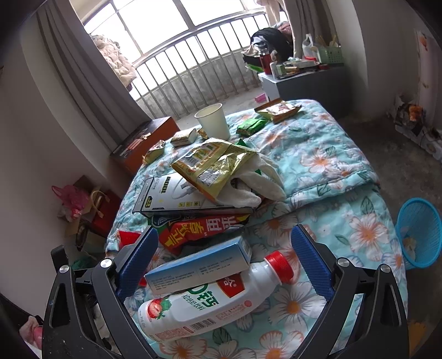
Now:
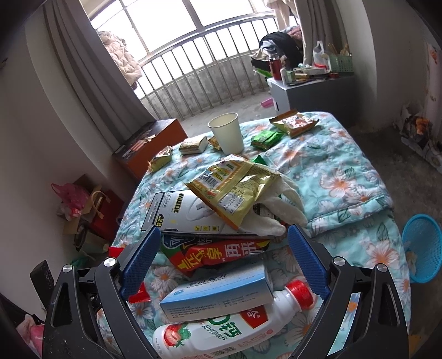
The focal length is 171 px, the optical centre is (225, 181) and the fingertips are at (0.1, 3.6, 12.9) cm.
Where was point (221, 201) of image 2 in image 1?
[200, 176]
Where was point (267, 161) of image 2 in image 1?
[249, 145]
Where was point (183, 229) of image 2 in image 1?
[168, 207]
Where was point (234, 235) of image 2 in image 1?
[213, 208]
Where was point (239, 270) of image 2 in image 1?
[220, 243]
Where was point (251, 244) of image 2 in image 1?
[231, 218]
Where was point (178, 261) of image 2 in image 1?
[165, 238]
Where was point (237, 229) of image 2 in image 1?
[215, 202]
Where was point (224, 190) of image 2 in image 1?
[203, 167]
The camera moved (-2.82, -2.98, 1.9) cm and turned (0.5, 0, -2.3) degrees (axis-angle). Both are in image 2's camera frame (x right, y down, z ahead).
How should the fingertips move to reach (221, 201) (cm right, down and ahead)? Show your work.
In image 1: (200, 176)
Lens distortion: small
Corrected for the turn = (200, 176) rotated by (-0.5, 0, 2.3) degrees = (200, 176)
Disparity in y = 176 - 201 = -25 px
Pixels from centre = 176 - 181 = -5 px
Depth = (focal length * move down - pixels from centre * move ahead) / disparity = (171 * (-2.98) - (-5) * 1.9) / (-25) = (-509.58 - (-9.5)) / (-25) = -500.08 / (-25) = 20.0 cm
Right of the camera = (x - centre x) * depth / focal length = (221 - 225) * 20.0 / 171 = -0.5 cm
Down from the camera = (y - centre y) * depth / focal length = (201 - 181) * 20.0 / 171 = 2.3 cm
From the fingertips = (right, down, depth) - fingertips = (-0.5, 2.3, 20.0) - (0.1, 3.6, 12.9) = (-0.6, -1.3, 7.1) cm
Would closing now pinch that exact spot? no
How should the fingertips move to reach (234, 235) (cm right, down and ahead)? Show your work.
In image 1: (213, 208)
Lens distortion: small
Corrected for the turn = (213, 208) rotated by (-0.5, 0, 2.3) degrees = (212, 209)
Disparity in y = 209 - 235 = -26 px
Pixels from centre = 209 - 181 = 28 px
Depth = (focal length * move down - pixels from centre * move ahead) / disparity = (171 * (-2.98) - 28 * 1.9) / (-26) = (-509.58 - 53.2) / (-26) = -562.78 / (-26) = 21.6 cm
Right of the camera: about 1.1 cm
Down from the camera: about 7.0 cm
From the fingertips = (right, down, depth) - fingertips = (1.1, 7.0, 21.6) - (0.1, 3.6, 12.9) = (1.0, 3.4, 8.7) cm
Would closing now pinch that exact spot? no
